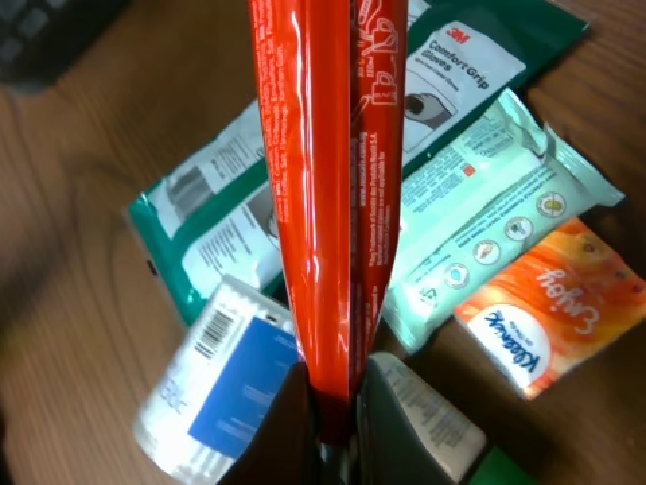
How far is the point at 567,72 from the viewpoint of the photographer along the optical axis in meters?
0.256

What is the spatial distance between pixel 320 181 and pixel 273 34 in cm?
2.6

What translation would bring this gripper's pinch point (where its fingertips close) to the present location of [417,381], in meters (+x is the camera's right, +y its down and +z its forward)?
(0.041, 0.027, 0.096)

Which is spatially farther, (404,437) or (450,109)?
(450,109)

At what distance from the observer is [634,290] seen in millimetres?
183

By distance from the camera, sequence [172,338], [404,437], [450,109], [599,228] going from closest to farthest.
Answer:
[404,437] → [599,228] → [450,109] → [172,338]

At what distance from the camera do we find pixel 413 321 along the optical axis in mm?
230

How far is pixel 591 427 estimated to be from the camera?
197mm

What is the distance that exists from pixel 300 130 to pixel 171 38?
0.395 m

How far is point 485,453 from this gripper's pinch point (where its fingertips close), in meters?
0.108

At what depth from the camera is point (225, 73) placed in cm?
36.1

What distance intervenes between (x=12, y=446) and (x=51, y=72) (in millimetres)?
348

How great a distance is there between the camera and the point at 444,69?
0.264 metres

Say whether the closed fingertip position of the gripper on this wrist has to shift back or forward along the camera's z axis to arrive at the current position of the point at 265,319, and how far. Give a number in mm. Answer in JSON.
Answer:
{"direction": "forward", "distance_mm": 99}

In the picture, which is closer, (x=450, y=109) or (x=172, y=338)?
(x=450, y=109)

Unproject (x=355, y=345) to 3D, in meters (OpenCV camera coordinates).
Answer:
(0.006, 0.019, 0.079)

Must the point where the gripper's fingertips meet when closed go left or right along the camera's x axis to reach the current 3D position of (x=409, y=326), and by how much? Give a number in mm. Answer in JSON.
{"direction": "right", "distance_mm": 45}

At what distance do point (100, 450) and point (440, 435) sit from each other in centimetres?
23.6

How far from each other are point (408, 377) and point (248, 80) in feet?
0.868

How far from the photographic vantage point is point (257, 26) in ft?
0.251

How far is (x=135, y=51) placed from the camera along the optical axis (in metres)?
0.417

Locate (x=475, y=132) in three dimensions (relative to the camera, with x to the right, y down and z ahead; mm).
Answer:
(85, -61, 240)

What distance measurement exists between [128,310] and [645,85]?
0.357 meters

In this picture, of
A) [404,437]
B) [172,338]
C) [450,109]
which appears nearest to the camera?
[404,437]

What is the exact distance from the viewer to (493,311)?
0.201m

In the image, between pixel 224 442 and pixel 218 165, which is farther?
pixel 218 165

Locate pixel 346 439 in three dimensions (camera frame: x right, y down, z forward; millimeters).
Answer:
(4, 37, 81)
